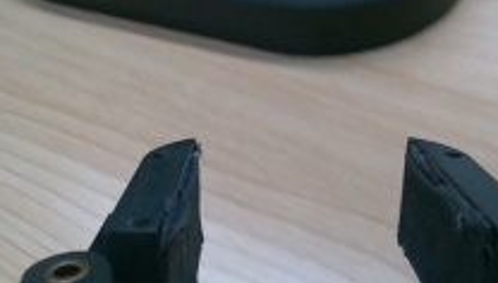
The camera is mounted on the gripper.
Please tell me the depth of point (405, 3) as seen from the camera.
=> about 0.232 m
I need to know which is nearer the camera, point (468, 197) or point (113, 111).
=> point (468, 197)
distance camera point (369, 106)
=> about 0.225 m
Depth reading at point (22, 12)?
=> about 0.317 m
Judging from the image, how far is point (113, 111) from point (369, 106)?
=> about 0.119 m
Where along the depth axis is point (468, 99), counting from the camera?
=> about 0.219 m
